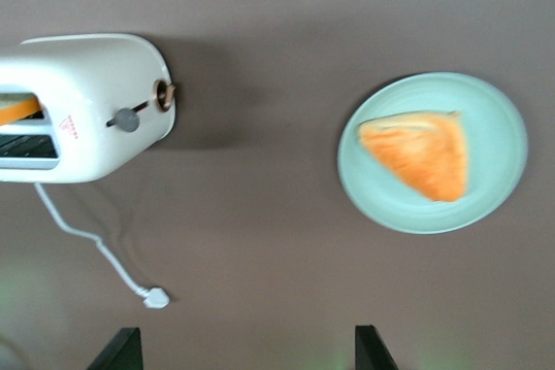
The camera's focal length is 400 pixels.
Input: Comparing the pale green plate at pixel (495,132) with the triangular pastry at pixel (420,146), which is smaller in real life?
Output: triangular pastry
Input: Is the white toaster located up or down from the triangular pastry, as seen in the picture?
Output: up
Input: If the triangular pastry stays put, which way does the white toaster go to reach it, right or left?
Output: right
